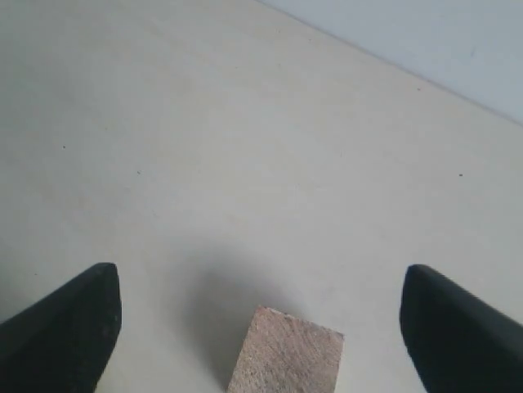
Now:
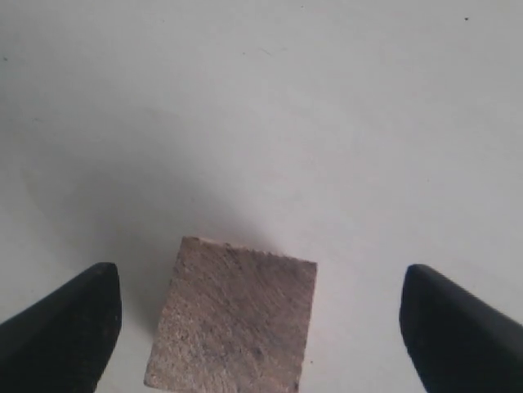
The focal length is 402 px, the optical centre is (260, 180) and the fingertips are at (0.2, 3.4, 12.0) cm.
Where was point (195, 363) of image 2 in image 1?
[259, 392]
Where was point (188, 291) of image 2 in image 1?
[257, 342]
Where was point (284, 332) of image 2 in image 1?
[320, 379]
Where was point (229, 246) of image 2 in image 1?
[286, 315]
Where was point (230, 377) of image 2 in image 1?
out of view
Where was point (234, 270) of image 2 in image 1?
[289, 332]
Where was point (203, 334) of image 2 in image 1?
[266, 373]
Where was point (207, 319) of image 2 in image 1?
[268, 363]
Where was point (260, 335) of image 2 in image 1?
[303, 379]
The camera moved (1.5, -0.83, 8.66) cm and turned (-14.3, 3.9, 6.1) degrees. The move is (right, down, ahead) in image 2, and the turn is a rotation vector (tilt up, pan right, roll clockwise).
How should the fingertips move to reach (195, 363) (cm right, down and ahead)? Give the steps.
Match in image 1: (259, 392)
Lens distortion: small
Corrected for the turn = (259, 392) rotated by (14.3, -3.9, -6.1) degrees = (248, 277)
Parallax in y = 277 - 363 = -86 px
Pixels from centre = 277 - 180 = 97 px
Depth = (focal length * move down - pixels from centre * move ahead) / parallax = (402 * (-0.83) - 97 * 8.66) / (-86) = (-333.66 - 840.02) / (-86) = -1173.68 / (-86) = 13.6 cm
Right of the camera = (x - centre x) * depth / focal length = (195 - 260) * 13.6 / 402 = -2.2 cm
Down from the camera = (y - centre y) * depth / focal length = (363 - 180) * 13.6 / 402 = 6.2 cm
From the fingertips = (right, down, depth) - fingertips = (-2.2, 6.2, 13.6) - (0.2, 3.4, 12.0) = (-2.4, 2.8, 1.6) cm
Between the fingers? no
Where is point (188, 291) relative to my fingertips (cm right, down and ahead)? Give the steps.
Match in image 1: (257, 342)
Lens distortion: small
Corrected for the turn = (257, 342) rotated by (14.3, -3.9, -6.1) degrees = (242, 235)
Parallax in y = 235 - 291 = -56 px
Pixels from centre = 235 - 180 = 55 px
Depth = (focal length * move down - pixels from centre * move ahead) / parallax = (402 * (-0.83) - 55 * 8.66) / (-56) = (-333.66 - 476.3) / (-56) = -809.96 / (-56) = 14.5 cm
Right of the camera = (x - centre x) * depth / focal length = (188 - 260) * 14.5 / 402 = -2.6 cm
Down from the camera = (y - centre y) * depth / focal length = (291 - 180) * 14.5 / 402 = 4.0 cm
From the fingertips = (right, down, depth) - fingertips = (-2.6, 4.0, 14.5) - (0.2, 3.4, 12.0) = (-2.8, 0.6, 2.5) cm
Between the fingers? no
